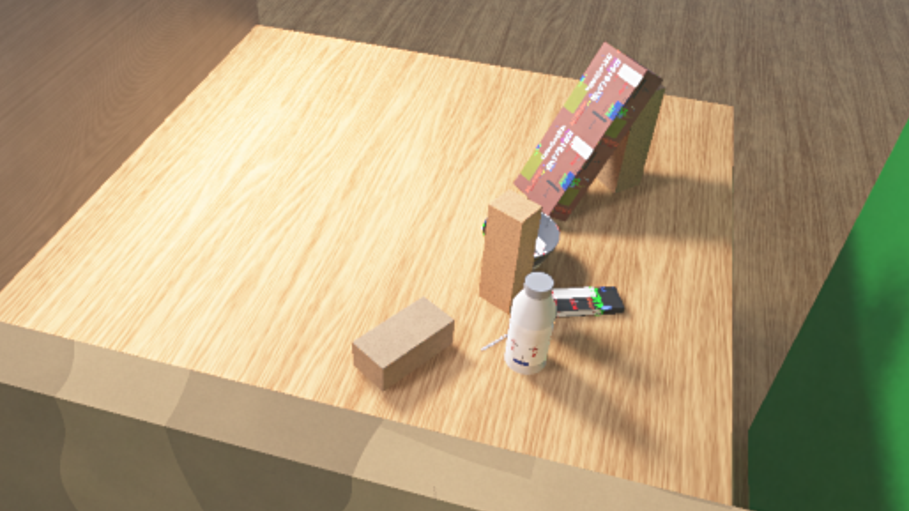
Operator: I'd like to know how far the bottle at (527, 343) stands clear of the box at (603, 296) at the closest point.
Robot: Roughly 5.1 centimeters
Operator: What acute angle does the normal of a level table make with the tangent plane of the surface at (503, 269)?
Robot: Roughly 0 deg
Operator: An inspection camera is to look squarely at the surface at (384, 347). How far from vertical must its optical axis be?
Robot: Roughly 0 deg
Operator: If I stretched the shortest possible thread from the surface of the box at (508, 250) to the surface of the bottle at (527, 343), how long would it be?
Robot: Roughly 4.8 centimeters
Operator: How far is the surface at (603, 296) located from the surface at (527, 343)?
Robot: Roughly 16.8 centimeters
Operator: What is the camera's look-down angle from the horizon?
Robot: Roughly 42 deg
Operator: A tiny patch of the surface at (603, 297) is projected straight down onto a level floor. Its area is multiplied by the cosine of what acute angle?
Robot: Roughly 0 deg
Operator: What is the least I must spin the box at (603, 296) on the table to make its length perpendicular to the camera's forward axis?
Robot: Roughly 8 deg
